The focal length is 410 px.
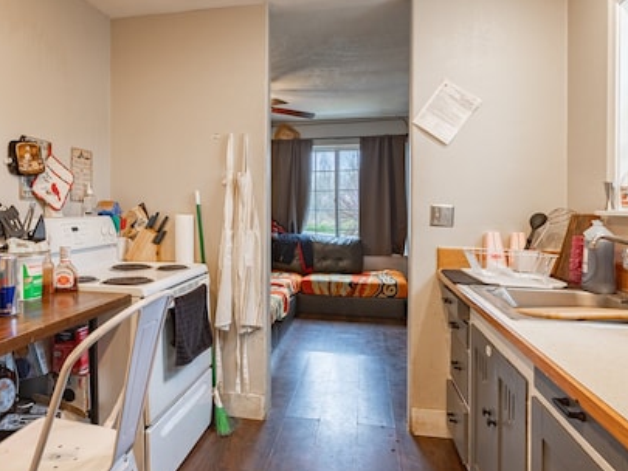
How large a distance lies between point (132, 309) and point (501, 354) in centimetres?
112

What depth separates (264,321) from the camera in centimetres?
247

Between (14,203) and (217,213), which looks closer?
(14,203)

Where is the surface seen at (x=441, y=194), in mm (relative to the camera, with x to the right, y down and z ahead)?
(689, -236, 2230)

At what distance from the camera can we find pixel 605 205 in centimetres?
179

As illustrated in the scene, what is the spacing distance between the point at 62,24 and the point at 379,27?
1892 mm

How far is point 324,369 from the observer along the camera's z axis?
3.22m

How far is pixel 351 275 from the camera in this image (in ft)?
16.1

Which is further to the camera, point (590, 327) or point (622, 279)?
point (622, 279)

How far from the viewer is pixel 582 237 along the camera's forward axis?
6.03 feet

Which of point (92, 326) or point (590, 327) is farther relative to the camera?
point (92, 326)

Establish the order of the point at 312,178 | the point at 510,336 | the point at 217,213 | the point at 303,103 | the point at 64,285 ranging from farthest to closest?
1. the point at 312,178
2. the point at 303,103
3. the point at 217,213
4. the point at 64,285
5. the point at 510,336

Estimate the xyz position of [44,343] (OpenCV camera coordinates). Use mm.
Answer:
(-1127, 438, 1745)

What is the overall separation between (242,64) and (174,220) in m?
1.03

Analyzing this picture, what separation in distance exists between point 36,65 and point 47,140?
0.36 meters

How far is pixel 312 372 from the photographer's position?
3.15m

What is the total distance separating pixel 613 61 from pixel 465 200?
2.89 feet

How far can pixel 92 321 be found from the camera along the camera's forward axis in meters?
1.70

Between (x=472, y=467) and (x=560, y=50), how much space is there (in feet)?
6.68

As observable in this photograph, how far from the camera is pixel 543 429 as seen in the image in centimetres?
109

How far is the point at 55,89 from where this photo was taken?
204cm

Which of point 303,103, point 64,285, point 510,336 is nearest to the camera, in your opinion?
point 510,336

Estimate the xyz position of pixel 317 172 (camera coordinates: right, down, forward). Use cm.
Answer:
(4, -90, 565)
